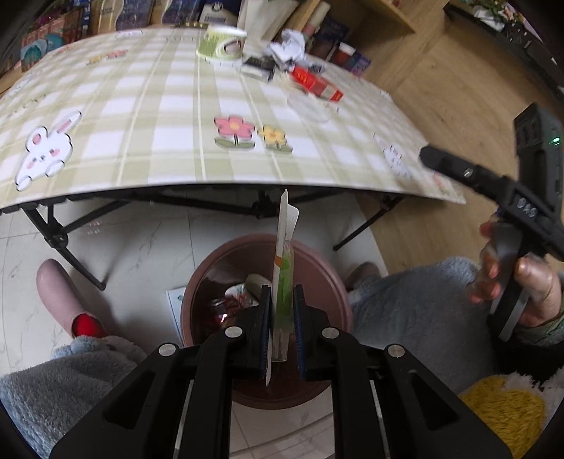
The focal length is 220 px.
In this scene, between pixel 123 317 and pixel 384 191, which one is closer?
pixel 384 191

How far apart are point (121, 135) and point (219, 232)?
0.553 metres

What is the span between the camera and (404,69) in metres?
0.595

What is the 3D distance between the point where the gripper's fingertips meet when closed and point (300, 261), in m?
0.240

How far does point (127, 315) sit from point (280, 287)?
56.9 cm

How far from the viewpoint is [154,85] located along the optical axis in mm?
178

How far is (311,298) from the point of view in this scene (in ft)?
1.319

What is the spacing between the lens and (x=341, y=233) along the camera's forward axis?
0.881 m

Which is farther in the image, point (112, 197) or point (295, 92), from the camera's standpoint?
point (295, 92)

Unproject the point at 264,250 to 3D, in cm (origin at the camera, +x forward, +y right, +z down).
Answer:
(35.3, -2.6, 2.5)

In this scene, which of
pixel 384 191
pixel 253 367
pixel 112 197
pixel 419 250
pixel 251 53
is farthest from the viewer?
pixel 419 250

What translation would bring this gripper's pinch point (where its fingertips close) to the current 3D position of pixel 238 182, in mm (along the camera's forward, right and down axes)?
(31, -32, -75)

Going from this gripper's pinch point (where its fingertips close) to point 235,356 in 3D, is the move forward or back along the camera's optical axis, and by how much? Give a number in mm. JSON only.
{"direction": "back", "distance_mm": 63}

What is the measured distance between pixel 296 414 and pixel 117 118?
796mm

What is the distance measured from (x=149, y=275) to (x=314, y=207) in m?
0.668

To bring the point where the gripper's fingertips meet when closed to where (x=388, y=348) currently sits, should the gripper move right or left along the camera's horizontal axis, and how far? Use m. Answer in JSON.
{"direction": "right", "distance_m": 0.040}

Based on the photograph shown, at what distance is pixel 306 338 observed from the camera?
77mm

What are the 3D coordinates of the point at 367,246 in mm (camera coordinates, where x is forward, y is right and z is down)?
(914, 386, 52)

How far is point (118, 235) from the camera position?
52.8 centimetres

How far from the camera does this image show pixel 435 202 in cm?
67.7

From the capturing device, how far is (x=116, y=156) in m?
0.126

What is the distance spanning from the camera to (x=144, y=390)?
0.045 meters

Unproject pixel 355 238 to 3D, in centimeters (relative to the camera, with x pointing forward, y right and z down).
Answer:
(90.2, 32.4, 1.5)

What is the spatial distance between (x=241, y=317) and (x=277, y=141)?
0.572ft

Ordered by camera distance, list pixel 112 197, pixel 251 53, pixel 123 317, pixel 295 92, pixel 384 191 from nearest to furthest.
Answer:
1. pixel 112 197
2. pixel 384 191
3. pixel 295 92
4. pixel 251 53
5. pixel 123 317

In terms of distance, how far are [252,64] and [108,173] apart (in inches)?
10.53

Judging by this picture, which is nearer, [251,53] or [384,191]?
[384,191]
